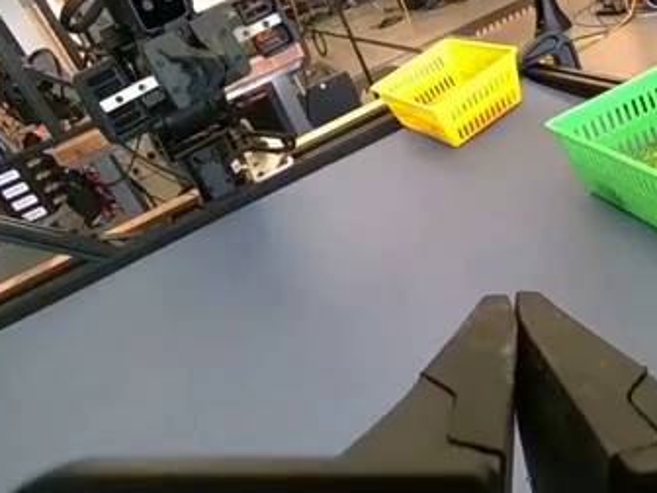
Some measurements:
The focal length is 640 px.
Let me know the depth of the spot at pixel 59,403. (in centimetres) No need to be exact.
54
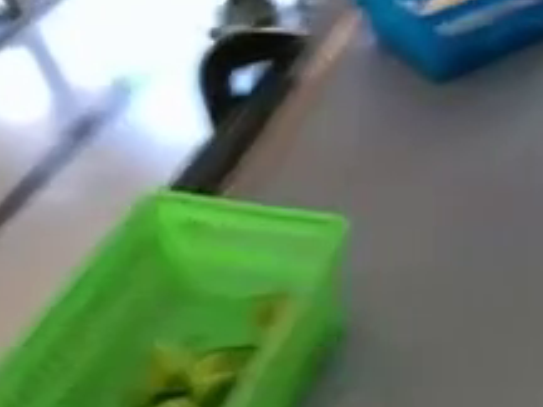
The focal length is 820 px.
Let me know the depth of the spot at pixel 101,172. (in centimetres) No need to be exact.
227
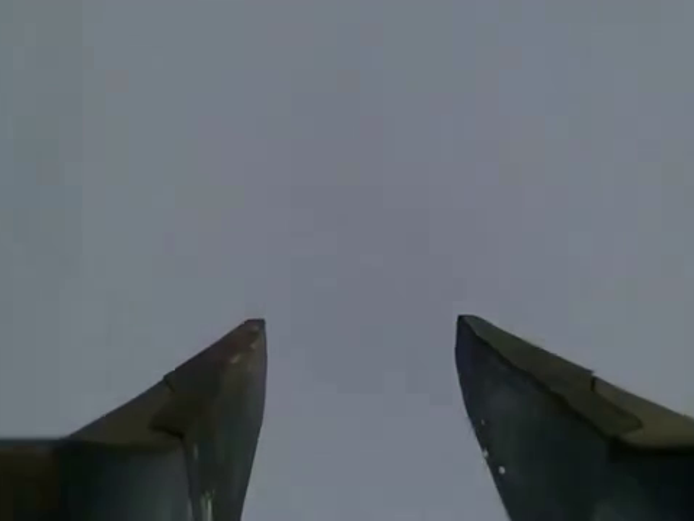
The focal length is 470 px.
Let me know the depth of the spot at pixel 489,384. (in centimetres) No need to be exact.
9
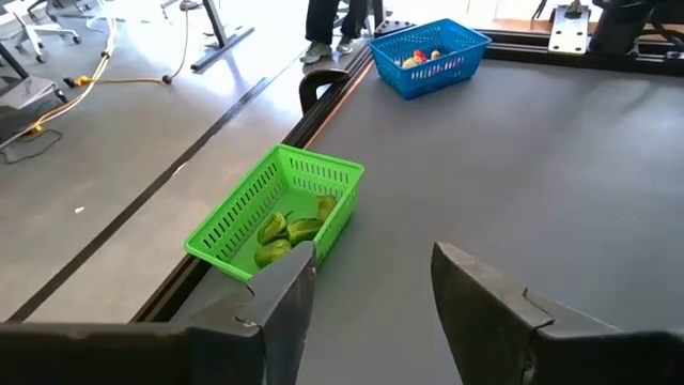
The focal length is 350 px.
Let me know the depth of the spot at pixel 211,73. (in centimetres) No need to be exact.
264
